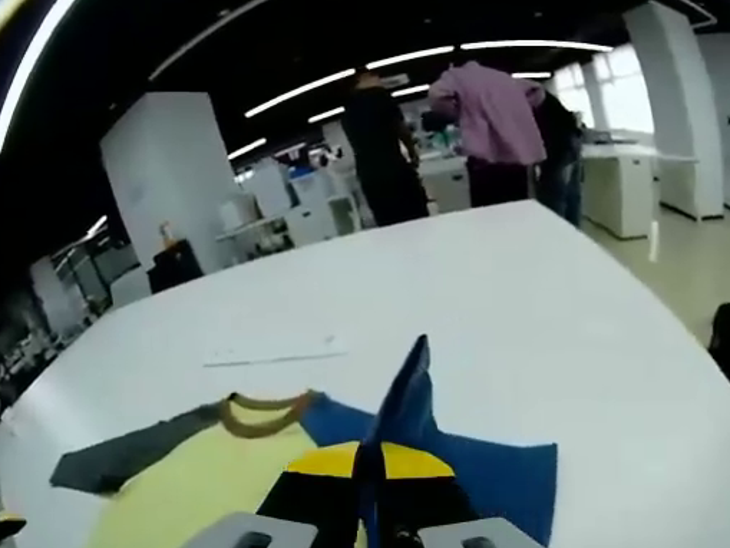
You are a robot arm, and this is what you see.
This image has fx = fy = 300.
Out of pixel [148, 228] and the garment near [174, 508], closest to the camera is the garment near [174, 508].
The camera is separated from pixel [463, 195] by eighty-two inches.
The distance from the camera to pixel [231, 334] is twenty-two inches.
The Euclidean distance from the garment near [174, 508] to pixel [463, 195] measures eighty-eight inches.
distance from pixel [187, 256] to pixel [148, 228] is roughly twenty-six inches
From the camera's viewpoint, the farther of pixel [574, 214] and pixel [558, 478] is pixel [574, 214].
